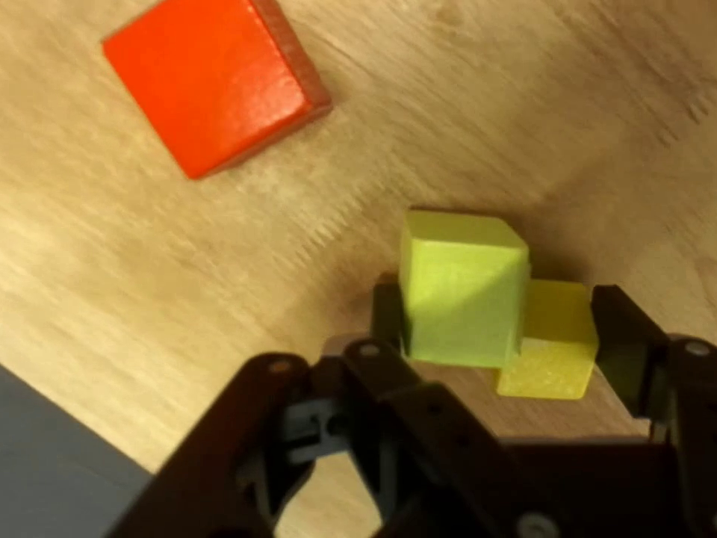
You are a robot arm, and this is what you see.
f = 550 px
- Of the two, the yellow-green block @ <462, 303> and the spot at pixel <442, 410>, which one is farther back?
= yellow-green block @ <462, 303>
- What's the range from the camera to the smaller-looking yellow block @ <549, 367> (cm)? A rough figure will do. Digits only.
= 15
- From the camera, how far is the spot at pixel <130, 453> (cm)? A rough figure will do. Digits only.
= 20
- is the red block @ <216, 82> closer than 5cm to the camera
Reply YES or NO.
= NO
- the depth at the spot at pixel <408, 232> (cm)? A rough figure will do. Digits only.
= 14
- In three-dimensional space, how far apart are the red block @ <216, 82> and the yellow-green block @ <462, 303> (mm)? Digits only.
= 78
